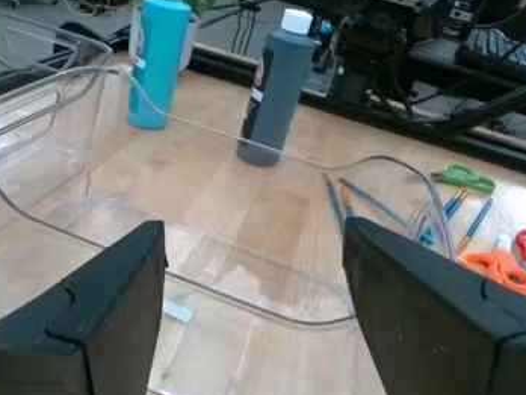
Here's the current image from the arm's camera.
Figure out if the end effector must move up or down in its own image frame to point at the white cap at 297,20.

Looks like up.

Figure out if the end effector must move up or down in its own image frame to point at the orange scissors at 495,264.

Looks like down.

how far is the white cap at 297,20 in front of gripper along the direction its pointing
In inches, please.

Looks like 15.4 inches.

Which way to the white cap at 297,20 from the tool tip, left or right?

Right.

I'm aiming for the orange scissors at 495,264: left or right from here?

right

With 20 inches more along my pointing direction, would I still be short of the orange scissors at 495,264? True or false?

False.

